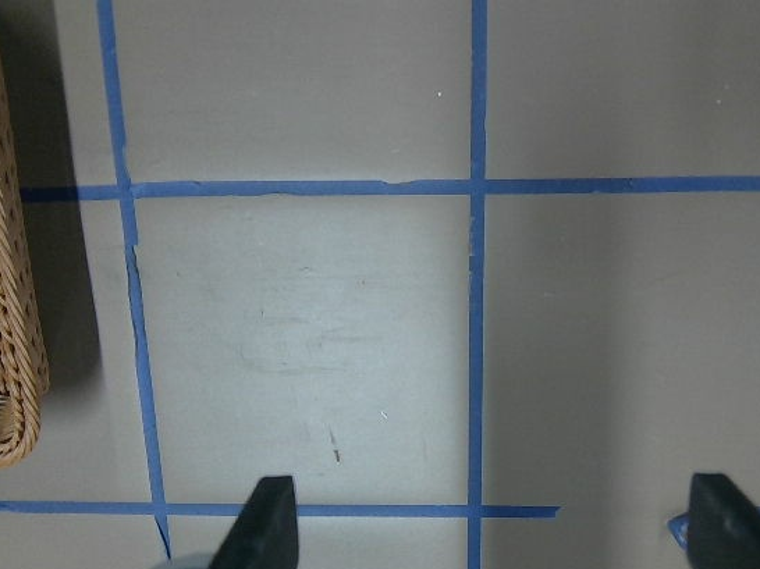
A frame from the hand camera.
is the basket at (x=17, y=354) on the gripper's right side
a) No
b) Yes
a) No
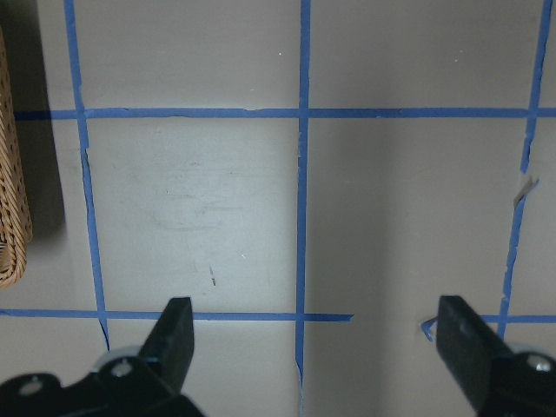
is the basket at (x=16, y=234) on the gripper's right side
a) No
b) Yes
a) No
